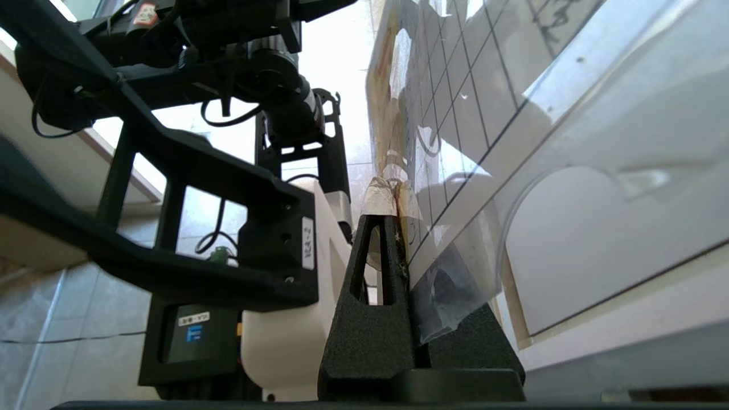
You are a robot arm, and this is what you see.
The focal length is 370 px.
Which sits closer to the camera, pixel x=268, y=82 or pixel x=189, y=20, in this frame?
=> pixel x=189, y=20
Which sits closer to the camera, pixel x=315, y=111 or pixel x=211, y=162, in this frame?
=> pixel x=211, y=162
Which sits closer to the camera, pixel x=700, y=376 or pixel x=217, y=27, in this frame?
=> pixel x=700, y=376
Is pixel x=74, y=348 out past 900 mm from the camera? True or false?
=> true
Measure pixel x=315, y=111 to pixel x=217, y=27, straight line. Measure in millimetres. Roughly is fine.
=> 193 mm
